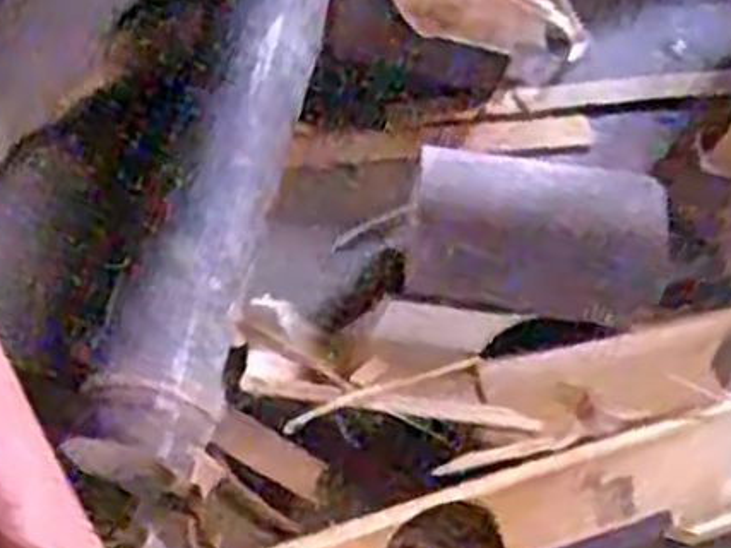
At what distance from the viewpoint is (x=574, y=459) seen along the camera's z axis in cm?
62.4

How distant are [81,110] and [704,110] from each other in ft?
1.20

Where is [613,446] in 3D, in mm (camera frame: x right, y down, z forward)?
(122, 86, 630)

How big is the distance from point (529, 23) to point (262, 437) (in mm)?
311

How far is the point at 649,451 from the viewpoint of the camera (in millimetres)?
635

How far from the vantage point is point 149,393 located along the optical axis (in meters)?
0.58

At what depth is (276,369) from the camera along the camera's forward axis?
0.64 meters

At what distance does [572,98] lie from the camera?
2.542 ft

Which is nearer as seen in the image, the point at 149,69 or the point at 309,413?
the point at 309,413

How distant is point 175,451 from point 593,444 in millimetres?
207

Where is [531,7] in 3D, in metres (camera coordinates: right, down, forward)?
(0.096, -0.156, 0.765)

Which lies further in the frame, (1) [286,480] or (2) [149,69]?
(2) [149,69]

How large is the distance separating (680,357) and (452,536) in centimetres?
15.9

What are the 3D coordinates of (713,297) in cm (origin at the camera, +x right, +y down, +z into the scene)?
(18.9, 1.4, 71.0)

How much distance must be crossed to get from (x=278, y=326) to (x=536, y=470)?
0.15 m

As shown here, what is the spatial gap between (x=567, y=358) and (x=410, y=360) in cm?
8.1

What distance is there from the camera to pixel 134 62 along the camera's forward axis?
0.72 m

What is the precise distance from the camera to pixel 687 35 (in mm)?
806

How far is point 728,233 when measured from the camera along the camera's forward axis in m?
0.70

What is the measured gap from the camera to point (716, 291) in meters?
0.71

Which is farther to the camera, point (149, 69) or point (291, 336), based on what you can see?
point (149, 69)
